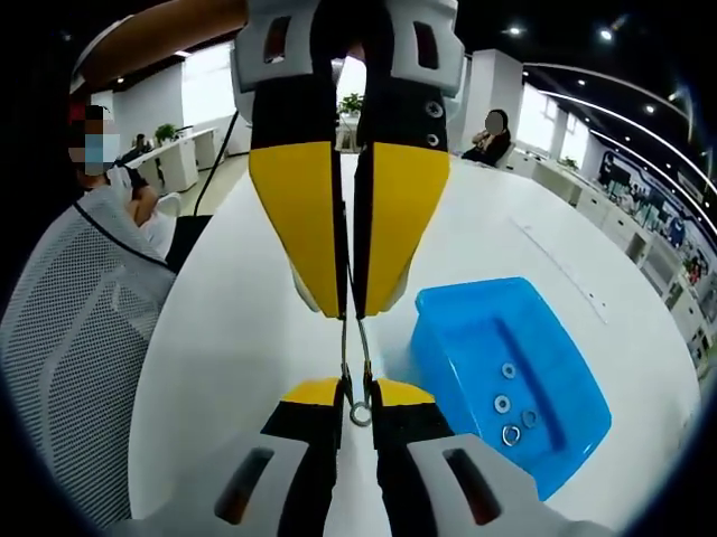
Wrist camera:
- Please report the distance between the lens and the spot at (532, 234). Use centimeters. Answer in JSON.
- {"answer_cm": 37.8}
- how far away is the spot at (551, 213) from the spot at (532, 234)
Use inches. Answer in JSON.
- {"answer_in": 10.8}
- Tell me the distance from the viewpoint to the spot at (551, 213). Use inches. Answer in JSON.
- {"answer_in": 20.2}
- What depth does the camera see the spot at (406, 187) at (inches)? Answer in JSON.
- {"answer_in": 2.2}
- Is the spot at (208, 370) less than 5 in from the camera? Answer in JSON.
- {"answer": false}
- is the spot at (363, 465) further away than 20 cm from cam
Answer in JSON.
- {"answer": false}
